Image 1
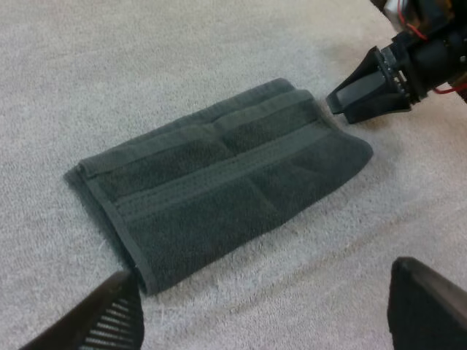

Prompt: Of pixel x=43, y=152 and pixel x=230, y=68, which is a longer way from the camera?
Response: pixel x=230, y=68

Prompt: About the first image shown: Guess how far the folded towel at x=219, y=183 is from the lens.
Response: 437 mm

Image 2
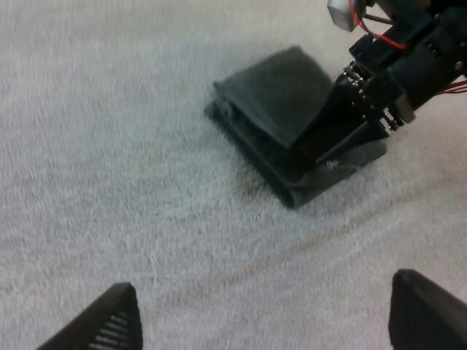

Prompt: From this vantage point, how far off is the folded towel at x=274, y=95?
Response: 450 mm

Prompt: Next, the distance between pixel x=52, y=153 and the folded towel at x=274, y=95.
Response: 214 mm

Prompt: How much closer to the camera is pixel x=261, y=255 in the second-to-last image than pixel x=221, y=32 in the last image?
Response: 101 mm

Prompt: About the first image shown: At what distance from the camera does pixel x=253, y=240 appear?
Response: 414 mm

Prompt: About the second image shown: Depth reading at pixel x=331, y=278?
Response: 394 mm

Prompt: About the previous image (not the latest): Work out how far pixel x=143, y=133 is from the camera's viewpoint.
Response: 447 mm

